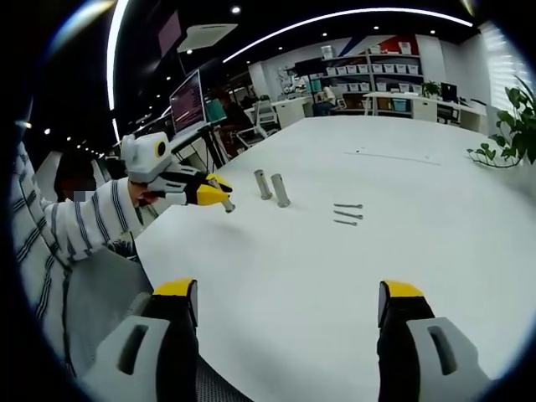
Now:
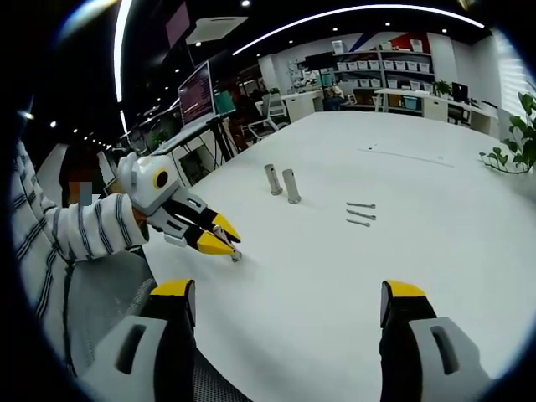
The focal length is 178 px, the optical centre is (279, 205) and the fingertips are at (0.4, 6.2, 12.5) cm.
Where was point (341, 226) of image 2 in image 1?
[330, 227]
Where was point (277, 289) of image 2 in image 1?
[270, 290]
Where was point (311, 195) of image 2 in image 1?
[301, 198]
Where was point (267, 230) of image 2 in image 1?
[259, 234]
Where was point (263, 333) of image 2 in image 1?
[258, 334]
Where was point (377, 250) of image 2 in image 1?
[365, 249]
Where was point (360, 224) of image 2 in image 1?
[347, 224]
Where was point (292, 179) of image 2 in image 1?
[281, 183]
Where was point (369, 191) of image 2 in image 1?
[357, 193]
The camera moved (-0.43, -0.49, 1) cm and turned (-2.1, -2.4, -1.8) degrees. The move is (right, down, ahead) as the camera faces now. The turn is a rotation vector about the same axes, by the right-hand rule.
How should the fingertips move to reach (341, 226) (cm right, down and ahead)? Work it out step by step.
Same point in image 1: (330, 227)
Lens distortion: small
Corrected for the turn = (330, 227) rotated by (2.1, 2.4, 1.8) degrees = (337, 222)
Shift in x = 337 - 341 = -4 px, too small to triangulate
Depth by eye ≈ 26.4 cm
Right of the camera ≈ 9.8 cm
Down from the camera ≈ 3.3 cm
Offset = (right, down, depth) - fingertips = (9.8, 3.3, 26.4) - (0.4, 6.2, 12.5) = (9.4, -2.9, 13.9) cm
Would closing now pinch that exact spot? no
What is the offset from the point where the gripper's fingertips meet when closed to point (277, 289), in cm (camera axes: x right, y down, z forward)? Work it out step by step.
Same point in image 1: (270, 290)
Lens distortion: small
Corrected for the turn = (270, 290) rotated by (2.1, 2.4, 1.8) degrees = (275, 282)
Shift in y = 282 - 289 = -7 px, too small to triangulate
Depth by eye ≈ 20.9 cm
Right of the camera ≈ -0.2 cm
Down from the camera ≈ 10.8 cm
Offset = (right, down, depth) - fingertips = (-0.2, 10.8, 20.9) - (0.4, 6.2, 12.5) = (-0.6, 4.6, 8.4) cm
Would closing now pinch that exact spot? no
